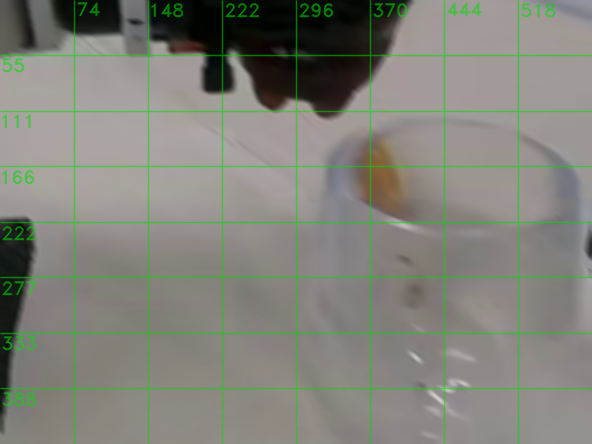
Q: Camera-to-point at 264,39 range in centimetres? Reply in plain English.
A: Maybe 35.2 cm.
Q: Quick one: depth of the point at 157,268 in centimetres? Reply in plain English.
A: Approximately 47.6 cm.
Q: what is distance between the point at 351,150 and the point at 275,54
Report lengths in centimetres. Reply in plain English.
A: About 14.7 cm.
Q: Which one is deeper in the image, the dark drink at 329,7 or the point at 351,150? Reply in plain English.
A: I think the dark drink at 329,7.
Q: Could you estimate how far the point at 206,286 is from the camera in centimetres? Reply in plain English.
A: 46.6 cm, roughly.
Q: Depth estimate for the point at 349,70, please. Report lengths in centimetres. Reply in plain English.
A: Around 37.4 cm.
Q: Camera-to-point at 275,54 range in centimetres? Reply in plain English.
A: Somewhere near 35.9 cm.
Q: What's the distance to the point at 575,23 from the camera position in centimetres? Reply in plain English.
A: I'd say 82.2 cm.
